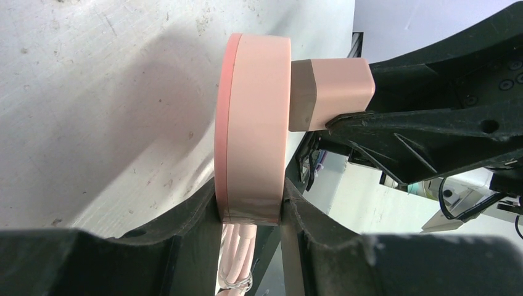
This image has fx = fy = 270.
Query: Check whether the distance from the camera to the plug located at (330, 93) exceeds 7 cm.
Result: yes
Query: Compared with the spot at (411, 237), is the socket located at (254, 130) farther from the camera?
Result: yes
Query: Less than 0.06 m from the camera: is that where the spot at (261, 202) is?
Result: no
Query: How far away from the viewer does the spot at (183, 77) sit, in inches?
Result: Around 6.8 in.
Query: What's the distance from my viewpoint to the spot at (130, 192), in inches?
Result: The camera is 6.2 in from the spot at (130, 192).
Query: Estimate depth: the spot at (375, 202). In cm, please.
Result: About 237.9 cm from the camera.
